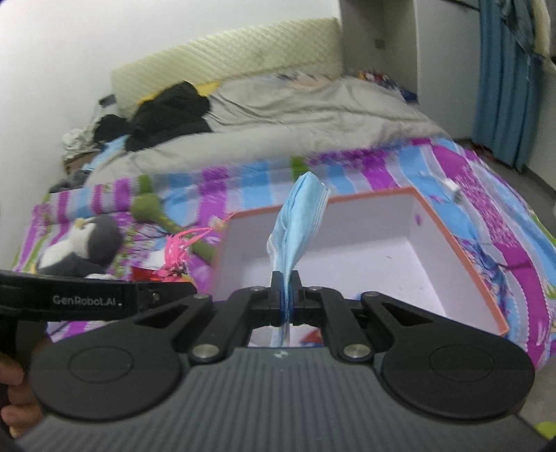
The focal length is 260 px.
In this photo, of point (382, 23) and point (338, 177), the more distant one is point (382, 23).
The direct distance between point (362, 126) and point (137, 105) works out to 1.728 m.
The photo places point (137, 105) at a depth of 1.658 m.
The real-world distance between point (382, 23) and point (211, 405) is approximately 2.341 m.
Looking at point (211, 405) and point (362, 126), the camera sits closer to point (211, 405).
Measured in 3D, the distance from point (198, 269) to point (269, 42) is 1.732 m.
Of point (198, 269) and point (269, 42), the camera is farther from point (269, 42).
